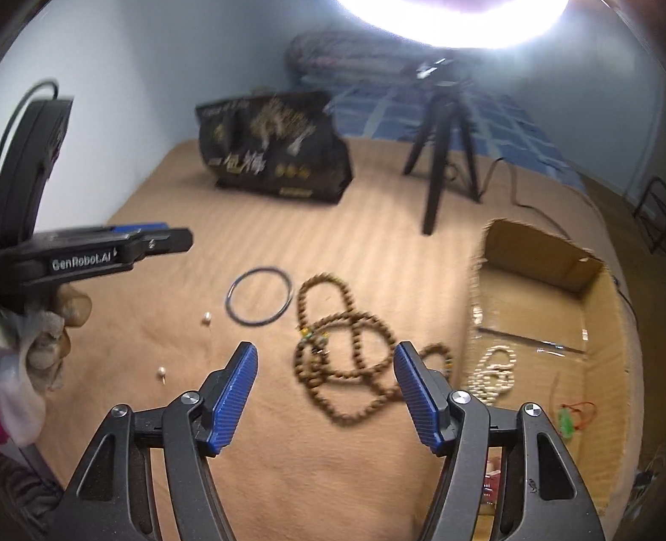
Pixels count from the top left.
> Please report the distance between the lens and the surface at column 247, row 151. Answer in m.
0.330 metres
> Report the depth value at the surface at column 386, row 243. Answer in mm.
287 millimetres
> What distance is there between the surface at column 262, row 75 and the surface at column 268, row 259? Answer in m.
0.862 metres
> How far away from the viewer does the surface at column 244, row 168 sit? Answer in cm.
34.8 centimetres
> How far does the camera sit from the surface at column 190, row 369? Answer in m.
0.210 metres
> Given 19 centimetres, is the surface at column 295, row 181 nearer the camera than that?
no
